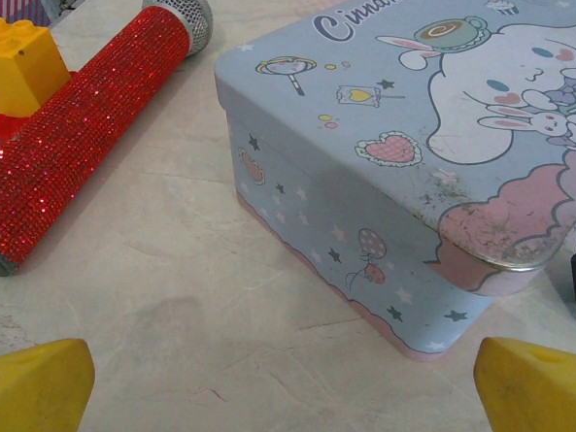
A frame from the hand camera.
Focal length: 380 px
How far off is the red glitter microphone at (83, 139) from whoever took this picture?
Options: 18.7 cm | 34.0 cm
18.7 cm
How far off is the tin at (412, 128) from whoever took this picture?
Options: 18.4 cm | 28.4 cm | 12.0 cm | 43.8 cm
12.0 cm
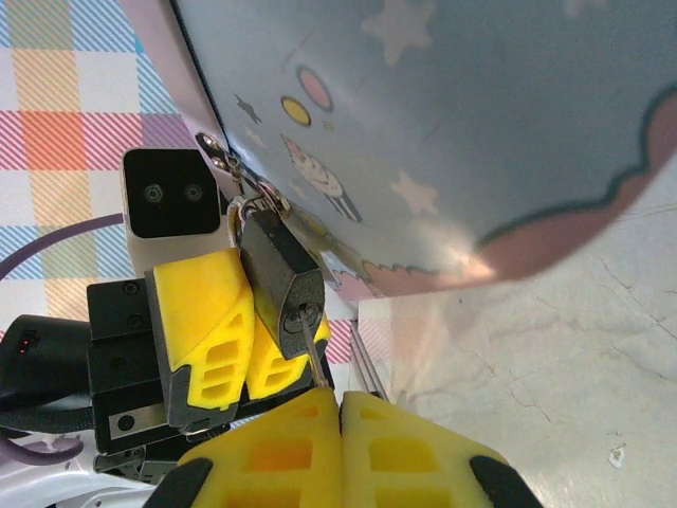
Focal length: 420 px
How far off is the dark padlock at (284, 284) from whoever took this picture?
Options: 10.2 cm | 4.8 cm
10.2 cm
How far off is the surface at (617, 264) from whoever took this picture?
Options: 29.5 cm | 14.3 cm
14.3 cm
